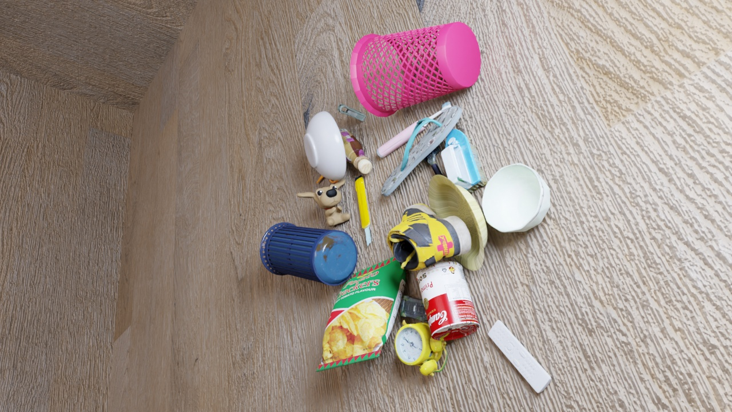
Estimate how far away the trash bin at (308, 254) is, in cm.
128.5
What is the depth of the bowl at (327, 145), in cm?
131.7
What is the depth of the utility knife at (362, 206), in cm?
125.2
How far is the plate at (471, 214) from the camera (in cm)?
94.8
